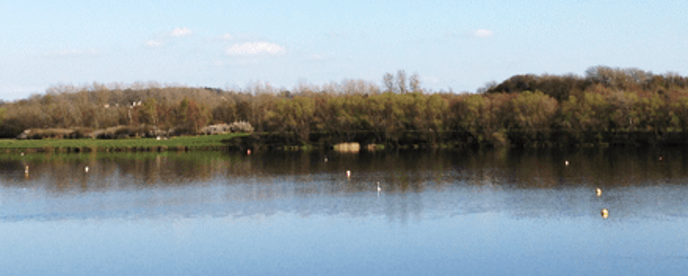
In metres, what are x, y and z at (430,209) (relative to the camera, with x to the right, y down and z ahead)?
(5.22, 4.34, 58.31)

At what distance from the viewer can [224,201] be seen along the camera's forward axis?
66612 mm

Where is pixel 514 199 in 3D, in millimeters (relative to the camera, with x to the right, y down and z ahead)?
(11060, 4018, 62291)

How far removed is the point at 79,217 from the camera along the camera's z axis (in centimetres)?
5874

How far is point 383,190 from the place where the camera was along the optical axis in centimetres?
7276

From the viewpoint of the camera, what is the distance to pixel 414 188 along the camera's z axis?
73.6 metres

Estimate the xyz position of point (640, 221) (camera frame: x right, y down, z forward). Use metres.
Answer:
(15.23, 4.32, 49.56)

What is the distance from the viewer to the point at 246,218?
182 feet

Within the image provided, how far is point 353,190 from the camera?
241 ft

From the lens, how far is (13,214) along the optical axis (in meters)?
61.9

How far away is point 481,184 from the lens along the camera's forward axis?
7585cm

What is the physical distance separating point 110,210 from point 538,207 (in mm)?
27236

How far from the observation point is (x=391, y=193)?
230 ft
